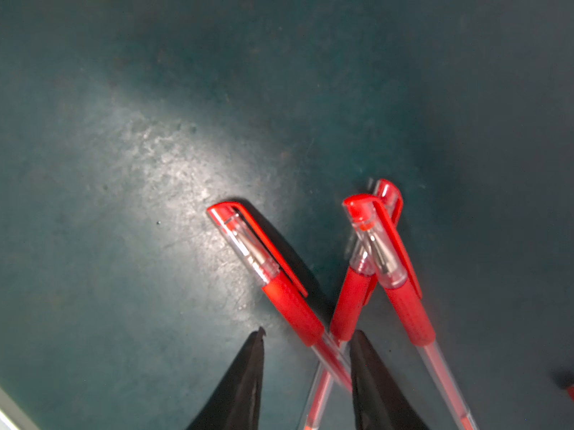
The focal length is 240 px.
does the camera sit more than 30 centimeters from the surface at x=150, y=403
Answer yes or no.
no
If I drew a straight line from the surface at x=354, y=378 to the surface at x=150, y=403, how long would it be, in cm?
11.4 centimeters
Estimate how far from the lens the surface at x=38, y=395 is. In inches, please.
5.1 inches
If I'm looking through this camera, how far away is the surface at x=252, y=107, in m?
0.097 meters
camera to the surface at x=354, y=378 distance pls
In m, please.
0.071 meters
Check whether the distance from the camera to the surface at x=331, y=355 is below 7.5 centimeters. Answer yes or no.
no
